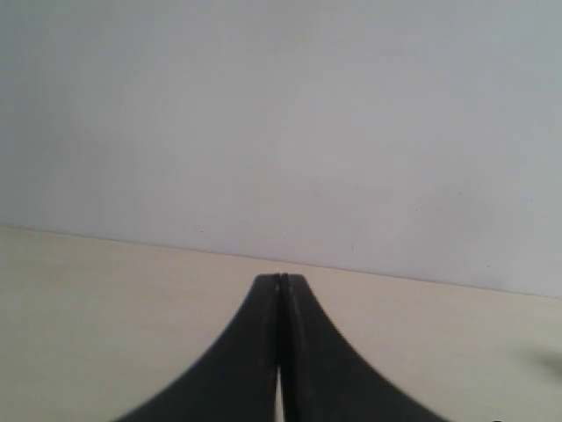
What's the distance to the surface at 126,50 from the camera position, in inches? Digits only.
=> 23.4
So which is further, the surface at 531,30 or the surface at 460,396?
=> surface at 531,30
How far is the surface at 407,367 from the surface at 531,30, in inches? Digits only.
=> 18.3
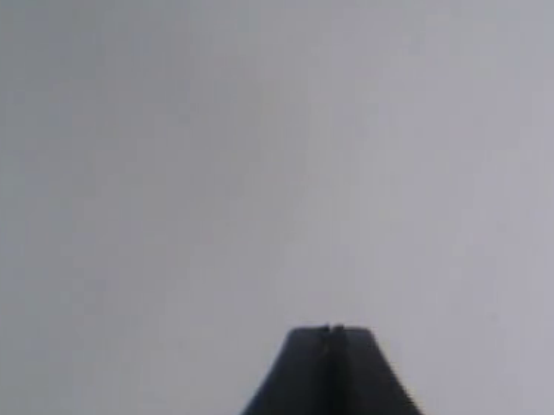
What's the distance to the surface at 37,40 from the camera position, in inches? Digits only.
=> 22.7
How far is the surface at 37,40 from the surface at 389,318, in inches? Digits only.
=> 14.7
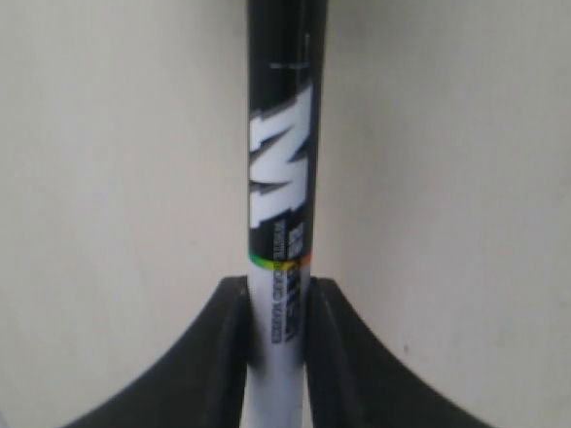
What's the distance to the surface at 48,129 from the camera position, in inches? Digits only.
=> 6.9
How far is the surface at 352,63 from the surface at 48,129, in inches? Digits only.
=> 4.6
